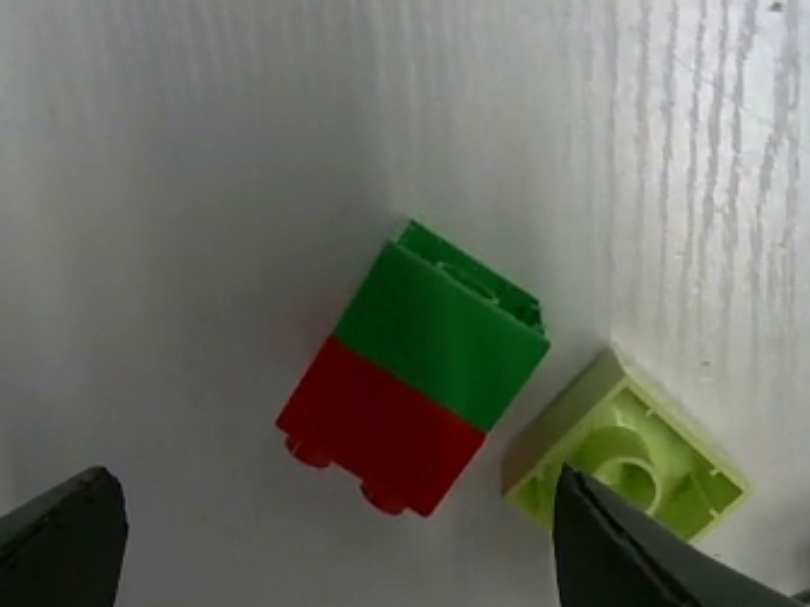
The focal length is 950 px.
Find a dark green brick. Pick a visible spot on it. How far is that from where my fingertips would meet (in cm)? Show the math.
Where the fingertips would meet: pixel (336, 490), depth: about 14.9 cm
Dark green brick: pixel (449, 323), depth: about 15.4 cm
Forward = object depth - fingertip depth = 15.4 - 14.9 = 0.5 cm
Right of the fingertips: about 1.8 cm
Down from the fingertips: about -2.6 cm
Straight-line distance = sqrt(forward^2 + right^2 + down^2) = sqrt(0.5^2 + 1.8^2 + (-2.6)^2) = 3.2 cm
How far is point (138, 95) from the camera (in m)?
0.180
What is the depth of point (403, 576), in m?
0.203
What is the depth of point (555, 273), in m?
0.180
